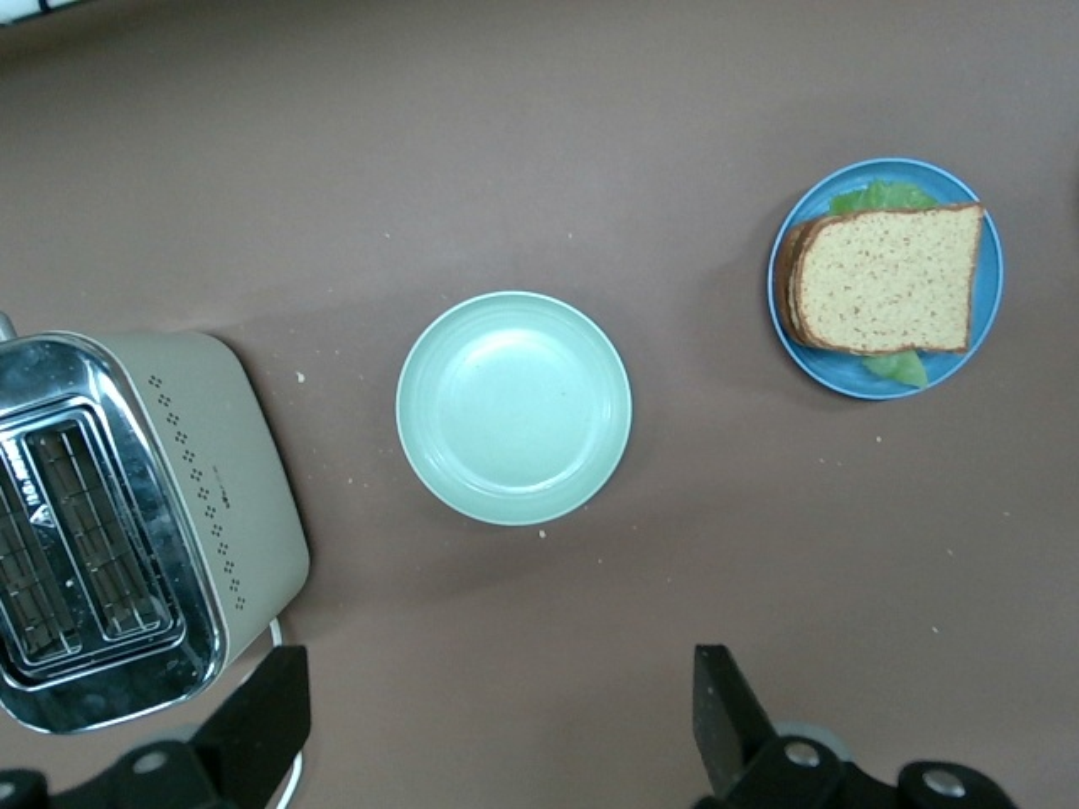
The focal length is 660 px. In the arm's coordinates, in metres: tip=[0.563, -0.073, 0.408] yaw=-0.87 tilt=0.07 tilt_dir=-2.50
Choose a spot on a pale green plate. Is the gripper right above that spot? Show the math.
Pale green plate: at (515, 403)
Going straight down, the gripper lands at: (535, 410)
Offset right in the picture ~ -0.017 m
Offset up in the picture ~ 0.006 m
Picture right, in the arm's axes = (cos(yaw), sin(yaw)) = (cos(-0.87), sin(-0.87)) = (0.645, -0.764)
Picture up, in the arm's axes = (-sin(yaw), cos(yaw)) = (0.764, 0.645)
Move = offset right * picture right + offset up * picture up = -0.017 * (0.645, -0.764) + 0.006 * (0.764, 0.645) = (-0.006, 0.017) m
Target = tip + move = (0.563, -0.073) + (-0.006, 0.017) = (0.557, -0.056) m
Distance to move = sqrt((-0.006)**2 + 0.017**2) = 0.018 m
Lined up (within 0.02 m)? 0.018 < 0.02, so yes
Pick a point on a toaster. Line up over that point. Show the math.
Toaster: at (155, 548)
Going straight down, the gripper lands at: (535, 410)
Offset right in the picture ~ -0.232 m
Offset up in the picture ~ -0.054 m
Picture right, in the arm's axes = (cos(yaw), sin(yaw)) = (cos(-0.87), sin(-0.87)) = (0.645, -0.764)
Picture up, in the arm's axes = (-sin(yaw), cos(yaw)) = (0.764, 0.645)
Move = offset right * picture right + offset up * picture up = -0.232 * (0.645, -0.764) + (-0.054) * (0.764, 0.645) = (-0.191, 0.142) m
Target = tip + move = (0.563, -0.073) + (-0.191, 0.142) = (0.372, 0.069) m
Distance to move = sqrt((-0.191)**2 + 0.142**2) = 0.238 m
Lined up before the move (within 0.02 m)? 0.238 >= 0.02, so no
